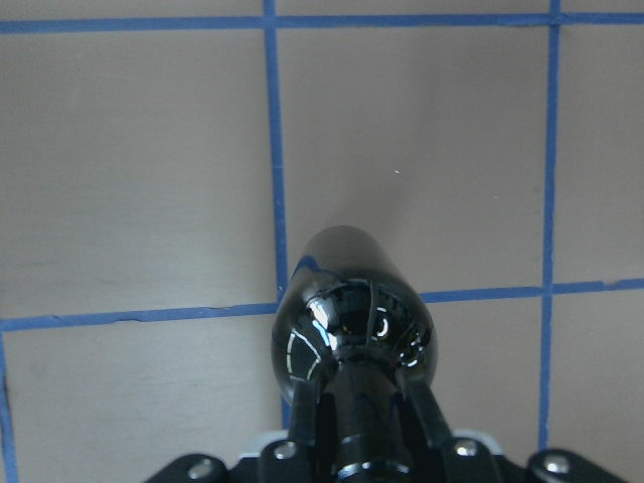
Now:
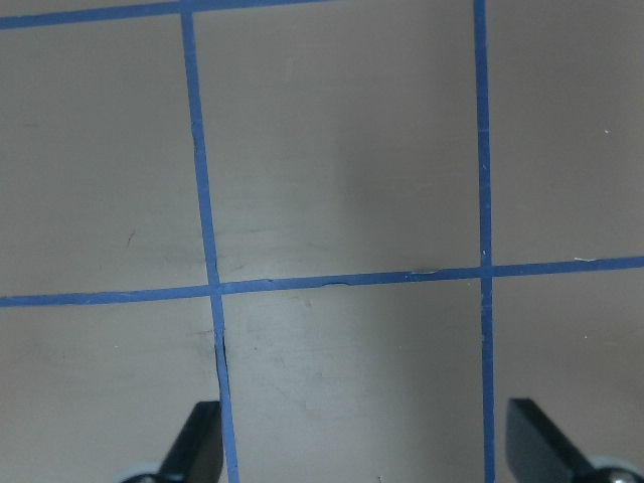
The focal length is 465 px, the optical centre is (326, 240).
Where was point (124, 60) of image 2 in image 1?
out of view
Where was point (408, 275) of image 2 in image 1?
[202, 311]
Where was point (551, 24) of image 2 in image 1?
[341, 66]
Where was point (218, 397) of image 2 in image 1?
[0, 441]
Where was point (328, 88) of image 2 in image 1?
[115, 117]
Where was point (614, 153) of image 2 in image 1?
[404, 193]
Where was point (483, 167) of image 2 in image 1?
[277, 203]
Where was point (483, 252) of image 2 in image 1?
[279, 287]
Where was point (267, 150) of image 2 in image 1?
[49, 179]
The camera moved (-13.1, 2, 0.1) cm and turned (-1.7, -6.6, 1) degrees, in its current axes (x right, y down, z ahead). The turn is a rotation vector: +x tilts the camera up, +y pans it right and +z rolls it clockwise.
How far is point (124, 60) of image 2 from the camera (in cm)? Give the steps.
In image 1: out of view, so can't triangulate
Depth by eye ≈ 39.0 cm
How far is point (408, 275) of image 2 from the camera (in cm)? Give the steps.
In image 1: (202, 311)
Lens distortion: small
Corrected for the turn = (202, 311) rotated by (1.7, 6.6, -1) degrees = (259, 297)
Parallax in x = 259 − 408 = -149 px
Pixels from centre = 259 − 326 = -67 px
Depth = (focal length × move right − pixels from centre × move ahead) / parallax = (465 × (-13.1) − (-67) × 0.1) / (-149) = (-6091.5 − (-6.7)) / (-149) = -6084.8 / (-149) = 40.8 cm
